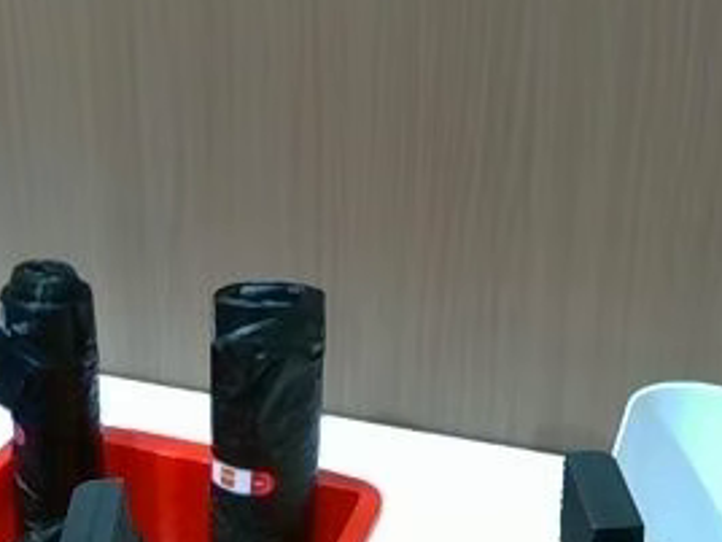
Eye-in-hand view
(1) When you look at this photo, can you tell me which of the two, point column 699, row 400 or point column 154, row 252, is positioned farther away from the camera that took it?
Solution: point column 154, row 252
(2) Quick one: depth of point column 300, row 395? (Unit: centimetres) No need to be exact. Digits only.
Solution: 43
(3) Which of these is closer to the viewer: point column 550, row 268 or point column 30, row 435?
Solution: point column 30, row 435
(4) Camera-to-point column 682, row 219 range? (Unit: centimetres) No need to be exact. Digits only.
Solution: 56
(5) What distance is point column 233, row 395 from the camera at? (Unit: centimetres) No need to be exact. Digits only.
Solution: 42
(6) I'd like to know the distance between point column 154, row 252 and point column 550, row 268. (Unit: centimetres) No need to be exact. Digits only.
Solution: 24
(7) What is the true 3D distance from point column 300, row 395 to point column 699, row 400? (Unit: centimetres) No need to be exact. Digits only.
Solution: 18
